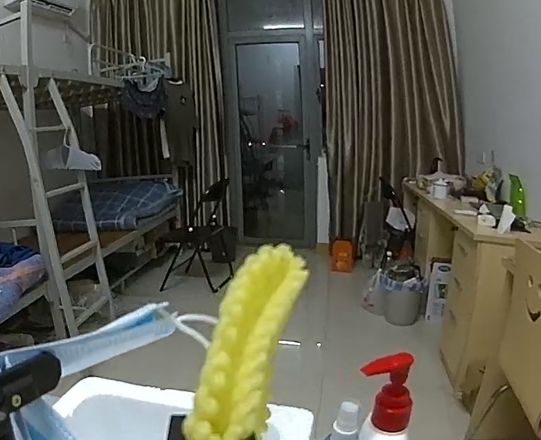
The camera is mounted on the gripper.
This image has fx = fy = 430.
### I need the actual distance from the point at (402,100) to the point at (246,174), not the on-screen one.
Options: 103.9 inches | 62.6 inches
62.6 inches

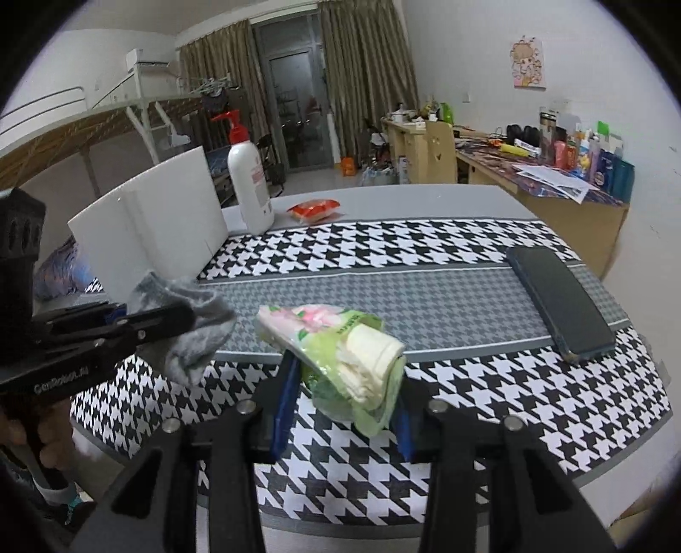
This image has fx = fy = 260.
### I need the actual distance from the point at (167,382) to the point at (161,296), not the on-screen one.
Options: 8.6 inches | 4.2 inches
4.2 inches

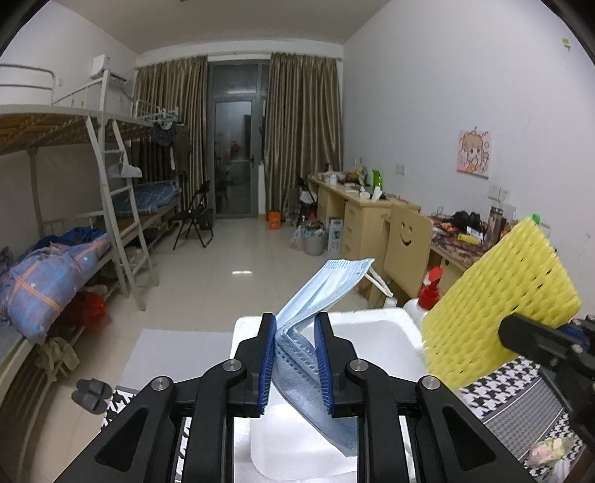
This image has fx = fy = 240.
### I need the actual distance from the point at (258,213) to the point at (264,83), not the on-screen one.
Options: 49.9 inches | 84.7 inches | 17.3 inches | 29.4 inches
84.7 inches

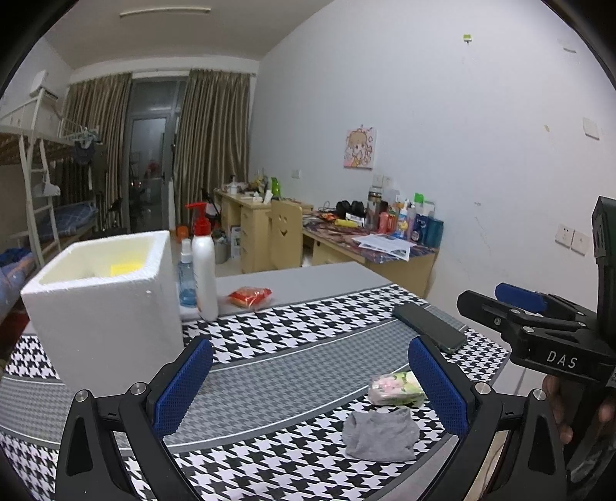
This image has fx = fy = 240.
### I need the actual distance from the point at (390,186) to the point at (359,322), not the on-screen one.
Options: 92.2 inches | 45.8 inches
45.8 inches

